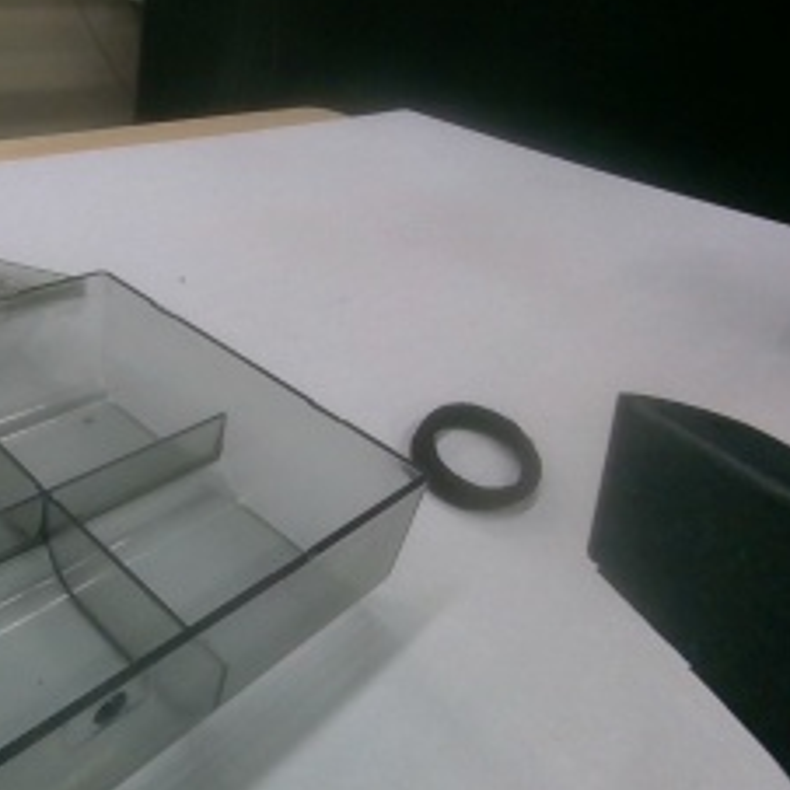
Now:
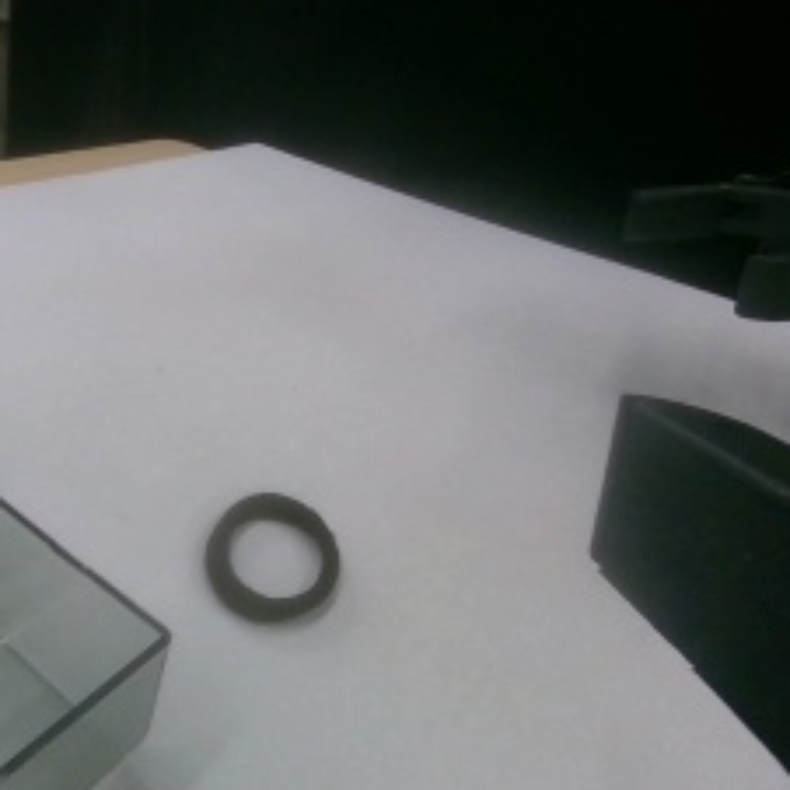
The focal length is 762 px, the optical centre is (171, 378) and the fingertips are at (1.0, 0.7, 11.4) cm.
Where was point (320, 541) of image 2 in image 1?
[518, 448]
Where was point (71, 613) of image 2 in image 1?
[320, 464]
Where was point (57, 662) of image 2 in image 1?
[295, 513]
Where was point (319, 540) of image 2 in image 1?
[516, 447]
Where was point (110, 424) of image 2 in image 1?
[305, 339]
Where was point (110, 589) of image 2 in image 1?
[366, 435]
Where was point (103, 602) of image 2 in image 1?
[359, 447]
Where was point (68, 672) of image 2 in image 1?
[307, 521]
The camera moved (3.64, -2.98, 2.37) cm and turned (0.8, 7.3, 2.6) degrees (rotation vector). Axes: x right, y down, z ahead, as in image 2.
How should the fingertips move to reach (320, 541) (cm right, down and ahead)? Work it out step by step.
Same point in image 1: (518, 448)
Lens distortion: small
With the camera's turn undone = (518, 448) rotated by (-0.8, -7.3, -2.6) degrees = (410, 442)
Parallax in y = 442 - 541 = -99 px
Pixels from centre = 442 - 378 = 64 px
Depth = (focal length * move down - pixels from centre * move ahead) / parallax = (762 * (-2.98) - 64 * 2.37) / (-99) = (-2270.76 - 151.68) / (-99) = -2422.44 / (-99) = 24.5 cm
Right of the camera = (x - centre x) * depth / focal length = (320 - 171) * 24.5 / 762 = 4.8 cm
Down from the camera = (y - centre y) * depth / focal length = (541 - 378) * 24.5 / 762 = 5.2 cm
Offset = (right, down, depth) - fingertips = (4.8, 5.2, 24.5) - (1.0, 0.7, 11.4) = (3.8, 4.5, 13.1) cm
Between the fingers? no
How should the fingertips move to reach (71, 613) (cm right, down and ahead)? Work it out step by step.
Same point in image 1: (320, 464)
Lens distortion: small
With the camera's turn undone = (320, 464) rotated by (-0.8, -7.3, -2.6) degrees = (225, 469)
Parallax in x = 225 - 71 = 154 px
Pixels from centre = 225 - 171 = 54 px
Depth = (focal length * move right - pixels from centre * move ahead) / parallax = (762 * 3.64 - 54 * 2.37) / 154 = (2773.68 - 127.98) / 154 = 2645.7 / 154 = 17.2 cm
Right of the camera = (x - centre x) * depth / focal length = (71 - 171) * 17.2 / 762 = -2.3 cm
Down from the camera = (y - centre y) * depth / focal length = (613 - 378) * 17.2 / 762 = 5.3 cm
Offset = (right, down, depth) - fingertips = (-2.3, 5.3, 17.2) - (1.0, 0.7, 11.4) = (-3.3, 4.6, 5.8) cm
Between the fingers? no
